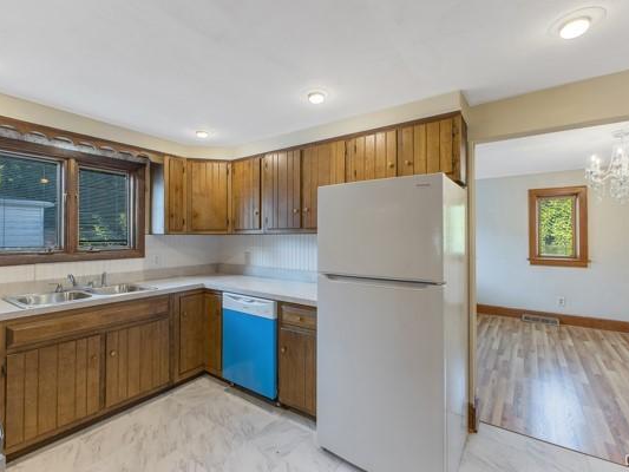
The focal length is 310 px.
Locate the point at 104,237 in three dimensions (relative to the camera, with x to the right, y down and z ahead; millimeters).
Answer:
(-1966, 16, 2935)

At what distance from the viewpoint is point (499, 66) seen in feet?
5.82

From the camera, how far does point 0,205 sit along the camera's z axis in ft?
7.68

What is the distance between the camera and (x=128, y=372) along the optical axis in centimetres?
245

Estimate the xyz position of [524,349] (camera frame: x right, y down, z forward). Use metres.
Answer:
(2.53, 1.37, 3.80)

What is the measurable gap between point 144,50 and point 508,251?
558 cm

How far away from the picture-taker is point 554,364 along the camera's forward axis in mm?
3389

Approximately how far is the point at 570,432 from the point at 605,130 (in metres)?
2.56

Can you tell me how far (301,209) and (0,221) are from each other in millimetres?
2269

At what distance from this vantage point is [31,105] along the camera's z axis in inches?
89.2

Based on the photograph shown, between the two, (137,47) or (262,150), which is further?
(262,150)

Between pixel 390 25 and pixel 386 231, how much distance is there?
39.0 inches

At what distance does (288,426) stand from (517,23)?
276 cm

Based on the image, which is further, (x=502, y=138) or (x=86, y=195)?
(x=86, y=195)

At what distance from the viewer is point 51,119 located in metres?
2.36

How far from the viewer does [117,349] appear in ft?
7.83

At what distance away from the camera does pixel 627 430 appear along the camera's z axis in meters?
2.24

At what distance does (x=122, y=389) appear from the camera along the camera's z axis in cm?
240

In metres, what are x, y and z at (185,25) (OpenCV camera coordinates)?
(-0.59, -0.97, 1.44)

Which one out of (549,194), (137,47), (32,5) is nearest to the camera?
(32,5)

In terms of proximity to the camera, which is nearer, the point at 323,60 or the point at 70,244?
the point at 323,60

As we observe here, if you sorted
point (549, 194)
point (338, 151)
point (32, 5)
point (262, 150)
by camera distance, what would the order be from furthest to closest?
point (549, 194)
point (262, 150)
point (338, 151)
point (32, 5)

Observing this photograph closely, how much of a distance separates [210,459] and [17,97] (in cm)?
278
